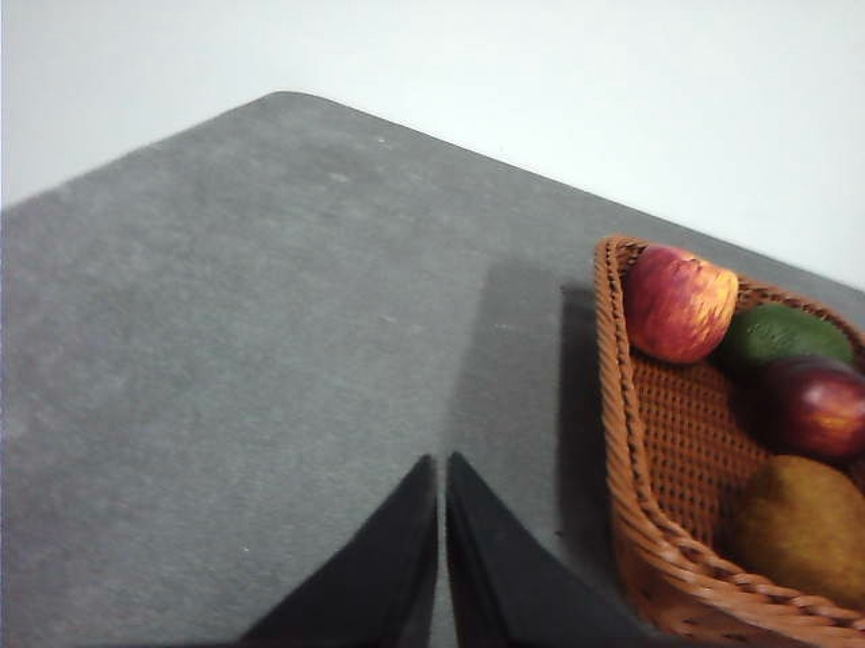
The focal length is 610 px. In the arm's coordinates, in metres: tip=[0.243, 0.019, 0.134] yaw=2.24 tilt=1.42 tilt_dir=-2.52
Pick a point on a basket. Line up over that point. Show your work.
Basket: pixel (635, 513)
Going straight down, the gripper lands: below the picture
Offset right in the picture ~ 0.083 m
Offset up in the picture ~ 0.060 m
Picture right, in the arm's axes = (cos(yaw), sin(yaw)) = (cos(2.24), sin(2.24)) = (-0.620, 0.784)
Picture up, in the arm's axes = (-sin(yaw), cos(yaw)) = (-0.784, -0.620)
Move = offset right * picture right + offset up * picture up = 0.083 * (-0.620, 0.784) + 0.060 * (-0.784, -0.620) = (-0.099, 0.028) m
Target = tip + move = (0.243, 0.019) + (-0.099, 0.028) = (0.144, 0.047) m
Distance to move = sqrt((-0.099)**2 + 0.028**2) = 0.103 m
Lined up before moving (within 0.02 m)? 0.103 >= 0.02, so no
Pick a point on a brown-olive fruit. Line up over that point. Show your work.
Brown-olive fruit: pixel (798, 528)
Going straight down, the gripper lands: below the picture
Offset right in the picture ~ 0.168 m
Offset up in the picture ~ 0.085 m
Picture right, in the arm's axes = (cos(yaw), sin(yaw)) = (cos(2.24), sin(2.24)) = (-0.620, 0.784)
Picture up, in the arm's axes = (-sin(yaw), cos(yaw)) = (-0.784, -0.620)
Move = offset right * picture right + offset up * picture up = 0.168 * (-0.620, 0.784) + 0.085 * (-0.784, -0.620) = (-0.171, 0.079) m
Target = tip + move = (0.243, 0.019) + (-0.171, 0.079) = (0.072, 0.098) m
Distance to move = sqrt((-0.171)**2 + 0.079**2) = 0.188 m
Lined up before moving (within 0.02 m)? 0.188 >= 0.02, so no
